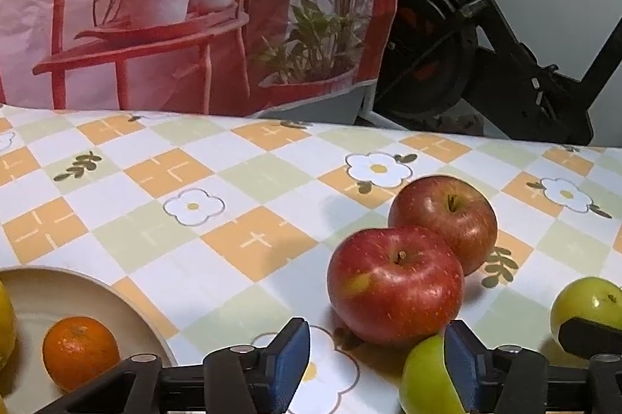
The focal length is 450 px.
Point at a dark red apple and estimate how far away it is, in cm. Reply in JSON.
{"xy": [394, 282], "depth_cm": 19.9}
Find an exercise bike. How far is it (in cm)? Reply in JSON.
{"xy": [435, 66], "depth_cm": 128.4}
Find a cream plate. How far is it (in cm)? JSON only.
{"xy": [45, 295], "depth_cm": 18.8}
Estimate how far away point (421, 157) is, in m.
0.404
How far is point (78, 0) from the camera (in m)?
0.536
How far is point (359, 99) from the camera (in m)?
1.308
